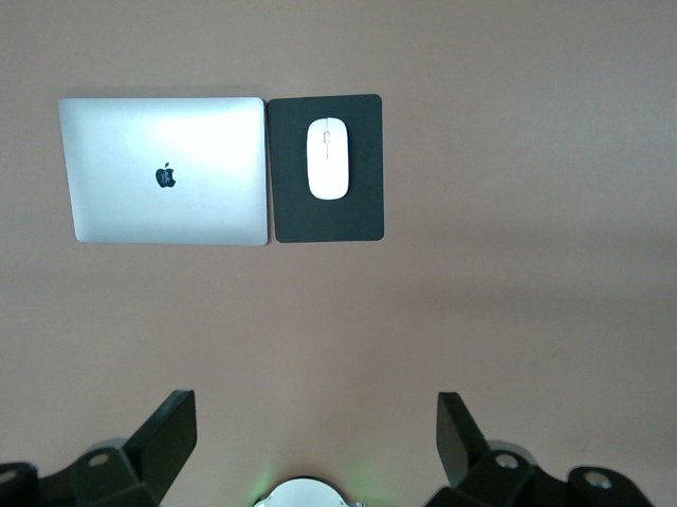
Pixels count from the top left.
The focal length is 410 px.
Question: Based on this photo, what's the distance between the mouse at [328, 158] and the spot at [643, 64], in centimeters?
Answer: 44.3 cm.

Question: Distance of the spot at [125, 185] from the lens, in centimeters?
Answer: 61.4 cm.

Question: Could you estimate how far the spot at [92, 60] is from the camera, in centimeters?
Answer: 58.1 cm.

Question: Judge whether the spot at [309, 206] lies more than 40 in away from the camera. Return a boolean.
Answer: False

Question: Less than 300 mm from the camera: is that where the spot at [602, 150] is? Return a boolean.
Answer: False

